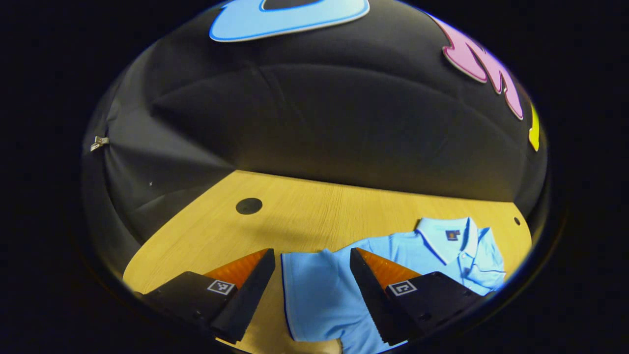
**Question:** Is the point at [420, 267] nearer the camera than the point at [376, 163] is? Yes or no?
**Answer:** yes

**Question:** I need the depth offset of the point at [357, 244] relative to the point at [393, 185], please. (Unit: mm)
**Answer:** about -96 mm

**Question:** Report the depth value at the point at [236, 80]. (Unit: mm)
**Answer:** about 182 mm

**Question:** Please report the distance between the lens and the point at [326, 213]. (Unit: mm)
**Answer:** about 280 mm

